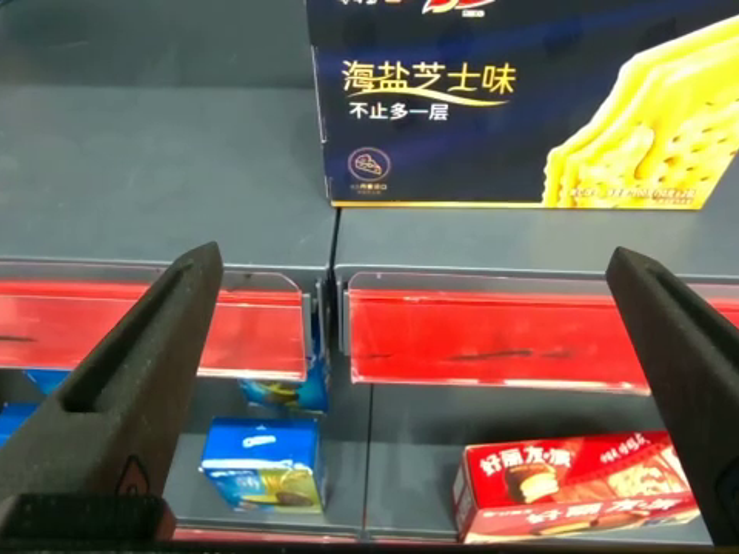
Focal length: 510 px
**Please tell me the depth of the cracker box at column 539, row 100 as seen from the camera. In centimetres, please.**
18.2 cm

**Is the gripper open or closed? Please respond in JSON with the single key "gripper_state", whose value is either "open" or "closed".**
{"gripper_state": "open"}

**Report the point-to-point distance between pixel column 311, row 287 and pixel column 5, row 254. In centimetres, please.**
12.8 cm

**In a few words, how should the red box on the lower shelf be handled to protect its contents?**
Grip gently; avoid crushing it.

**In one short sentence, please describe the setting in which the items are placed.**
The items are displayed on grey shelves resembling those of a shop.

